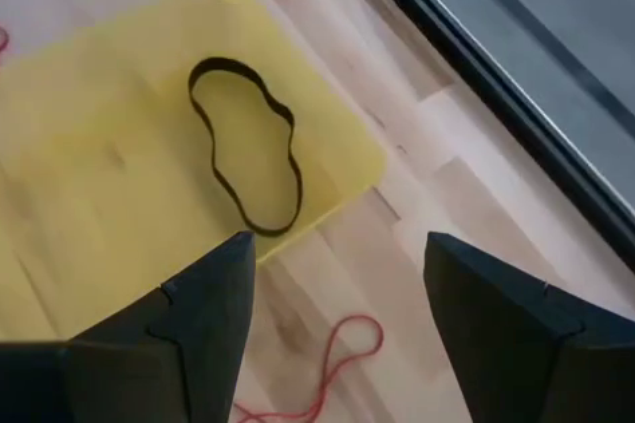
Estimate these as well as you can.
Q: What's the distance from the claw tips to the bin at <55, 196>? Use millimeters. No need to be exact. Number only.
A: 264
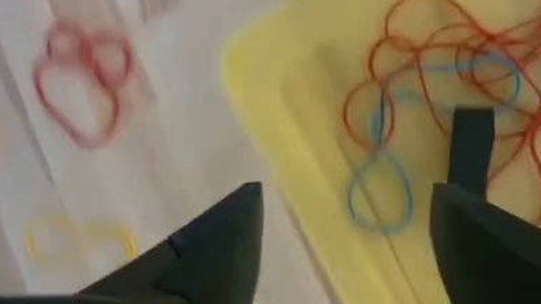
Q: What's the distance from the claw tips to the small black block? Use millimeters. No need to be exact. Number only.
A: 135
